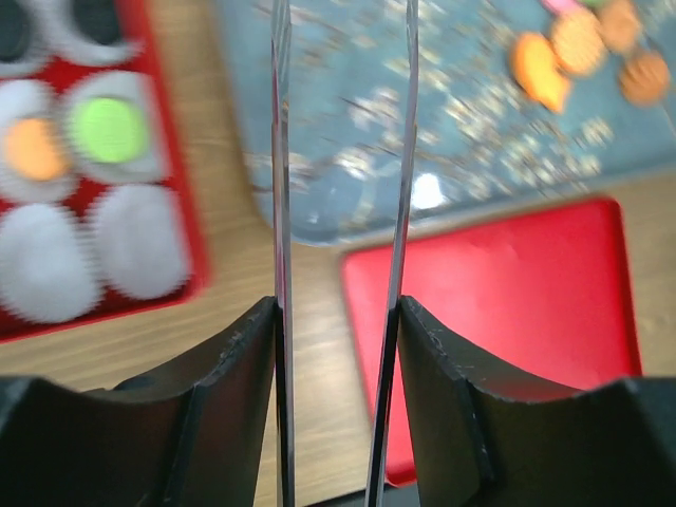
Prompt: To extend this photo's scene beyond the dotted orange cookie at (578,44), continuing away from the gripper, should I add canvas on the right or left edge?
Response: right

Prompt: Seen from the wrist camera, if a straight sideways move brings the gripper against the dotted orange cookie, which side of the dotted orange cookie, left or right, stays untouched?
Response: right

